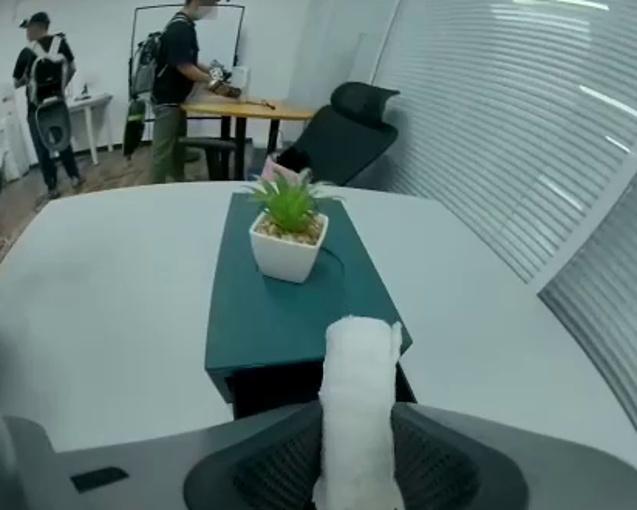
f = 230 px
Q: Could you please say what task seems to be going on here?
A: The gripper appears to be moving or placing a soft white roll at the table.
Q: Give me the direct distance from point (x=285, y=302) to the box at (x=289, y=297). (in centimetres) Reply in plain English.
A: Measured in 3D, the distance from point (x=285, y=302) to the box at (x=289, y=297) is 0.6 cm.
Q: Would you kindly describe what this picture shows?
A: A gripper holds a soft-looking white roll over a pale table, where a small green plant in a white pot stands on a teal box-like object, with a black chair and two people in the room behind.
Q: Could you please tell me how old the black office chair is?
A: I'm sorry, but the chair's age can't be told from this photo.
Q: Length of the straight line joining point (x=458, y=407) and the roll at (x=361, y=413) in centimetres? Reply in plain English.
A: The actual distance between point (x=458, y=407) and the roll at (x=361, y=413) is close to 18.9 cm.
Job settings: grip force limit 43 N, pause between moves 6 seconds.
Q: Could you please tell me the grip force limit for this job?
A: The grip force limit is 43 N.
